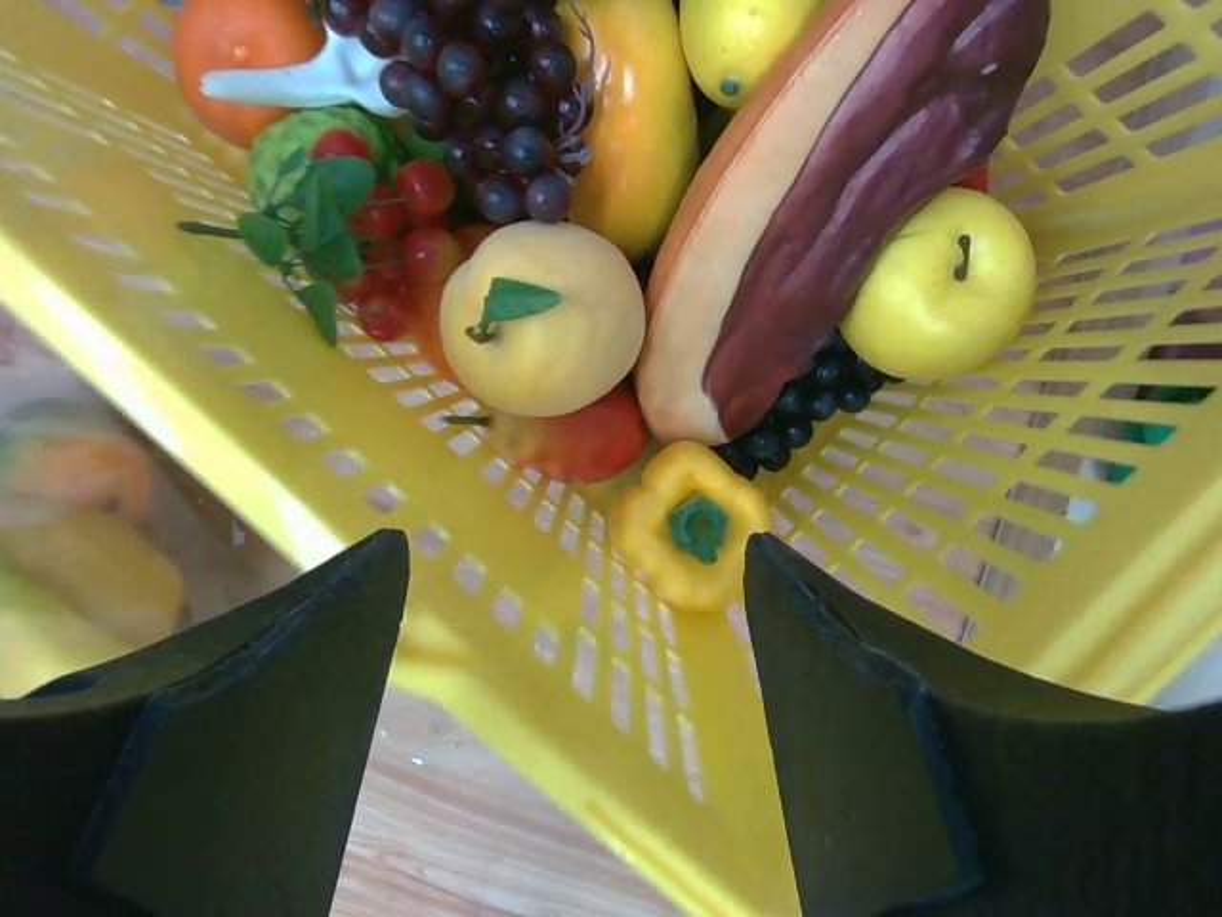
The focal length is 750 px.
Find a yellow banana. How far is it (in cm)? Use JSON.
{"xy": [625, 42], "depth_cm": 28.9}
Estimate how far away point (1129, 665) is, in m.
0.179
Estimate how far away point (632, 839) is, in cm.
18.2
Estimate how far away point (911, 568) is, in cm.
25.9
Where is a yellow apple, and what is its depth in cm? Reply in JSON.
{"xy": [948, 291], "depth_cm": 29.5}
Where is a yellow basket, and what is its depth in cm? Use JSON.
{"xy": [969, 501], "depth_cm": 26.1}
